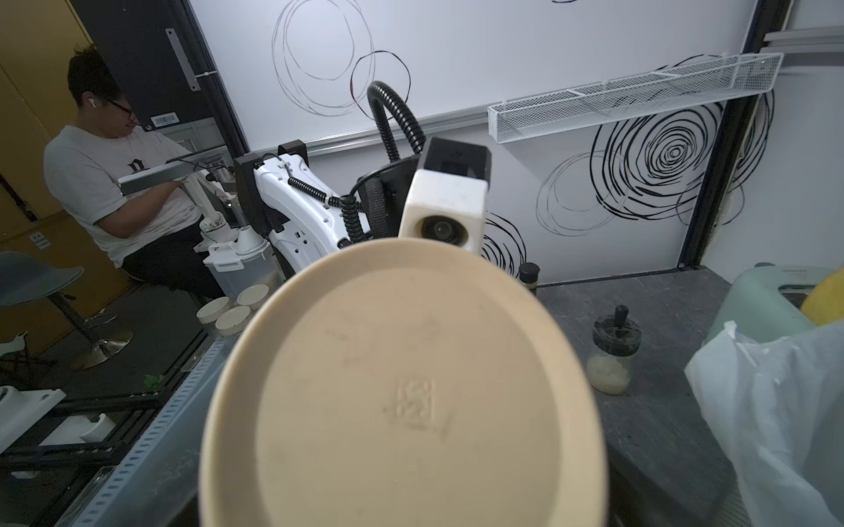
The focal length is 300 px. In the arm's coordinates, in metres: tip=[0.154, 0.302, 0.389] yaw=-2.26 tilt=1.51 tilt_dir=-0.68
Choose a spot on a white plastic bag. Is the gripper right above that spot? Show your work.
White plastic bag: pixel (763, 440)
Going straight down, the gripper lands: below the image
Gap right in the image ≈ 0.175 m
Gap up in the image ≈ 0.037 m
Image right, in the arm's axes = (cos(yaw), sin(yaw)) = (cos(-2.26), sin(-2.26)) = (-0.636, -0.772)
Image up, in the arm's axes = (-sin(yaw), cos(yaw)) = (0.772, -0.636)
Move = gap right × image right + gap up × image up = 0.175 × (-0.636, -0.772) + 0.037 × (0.772, -0.636) = (-0.083, -0.159) m
New position = tip + move = (0.154, 0.302) + (-0.083, -0.159) = (0.071, 0.143) m
Distance to move = √((-0.083)² + (-0.159)²) = 0.179 m
Lined up (within 0.02 m)? 0.179 ≥ 0.02, so no
